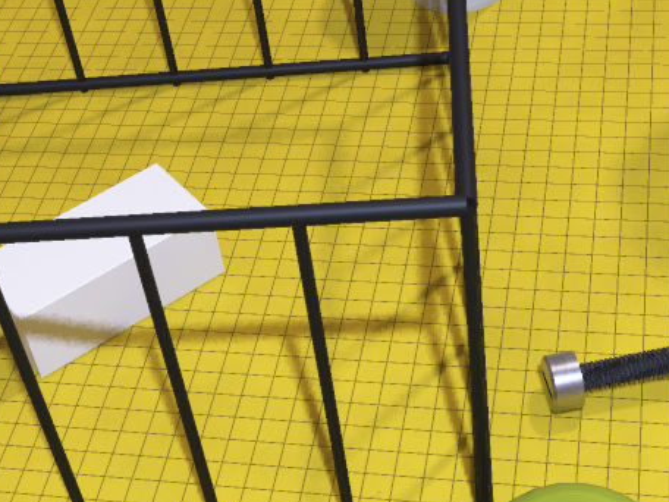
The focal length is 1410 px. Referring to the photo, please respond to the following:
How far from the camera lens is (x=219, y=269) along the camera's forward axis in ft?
2.072

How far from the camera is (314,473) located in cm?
54.8

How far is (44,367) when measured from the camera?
0.597 meters

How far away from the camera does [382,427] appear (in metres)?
0.561

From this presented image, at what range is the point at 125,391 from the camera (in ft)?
1.935

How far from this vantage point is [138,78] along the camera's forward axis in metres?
0.738

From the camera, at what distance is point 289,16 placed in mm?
775

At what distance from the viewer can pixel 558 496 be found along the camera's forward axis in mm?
449

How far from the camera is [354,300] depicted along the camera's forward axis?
61.3 centimetres
